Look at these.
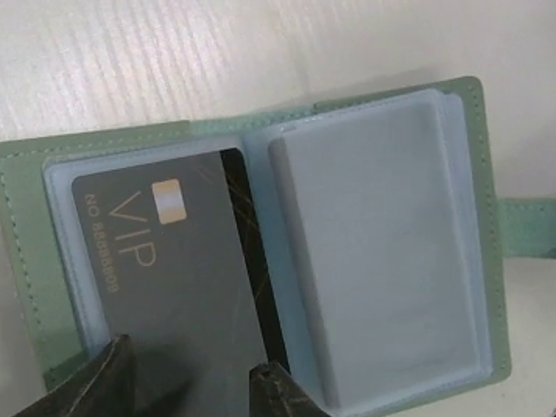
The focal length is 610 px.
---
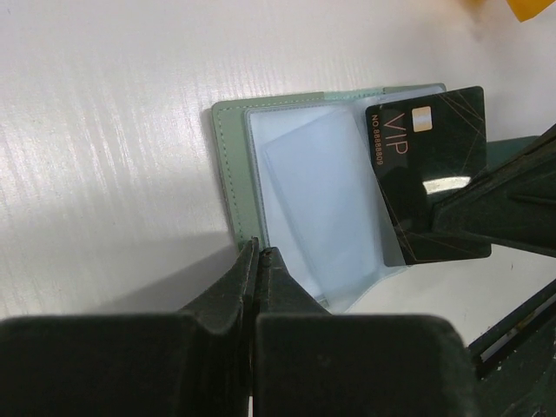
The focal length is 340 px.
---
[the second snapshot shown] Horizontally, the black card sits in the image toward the right.
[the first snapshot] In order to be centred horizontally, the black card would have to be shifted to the right.
